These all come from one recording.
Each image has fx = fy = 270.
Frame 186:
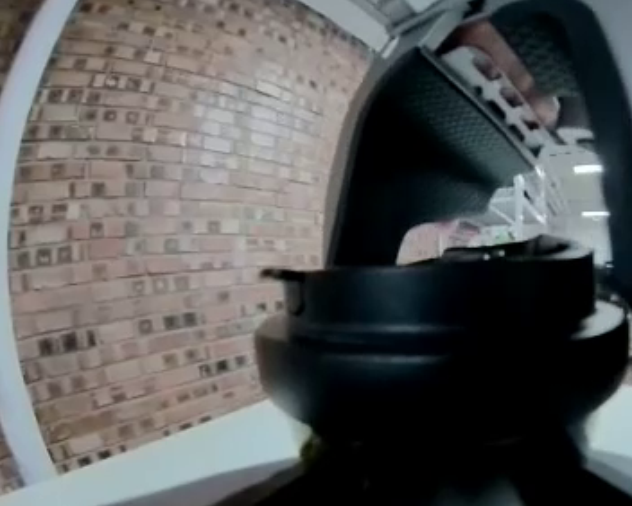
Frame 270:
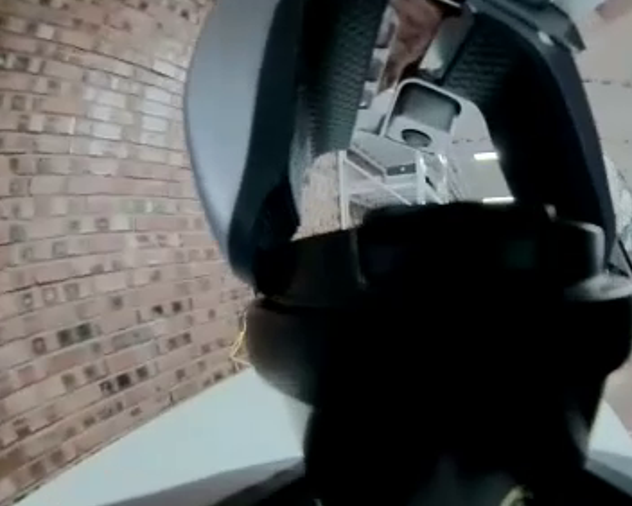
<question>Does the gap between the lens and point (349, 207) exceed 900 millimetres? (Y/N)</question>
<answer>Y</answer>
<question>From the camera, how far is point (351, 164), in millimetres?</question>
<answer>2034 millimetres</answer>
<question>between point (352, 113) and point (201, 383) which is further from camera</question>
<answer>point (201, 383)</answer>
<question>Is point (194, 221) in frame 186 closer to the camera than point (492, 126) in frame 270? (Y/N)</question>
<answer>N</answer>
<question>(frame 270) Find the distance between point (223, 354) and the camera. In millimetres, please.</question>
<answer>1180 millimetres</answer>
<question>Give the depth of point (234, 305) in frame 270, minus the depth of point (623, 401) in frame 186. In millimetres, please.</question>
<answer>1100 millimetres</answer>
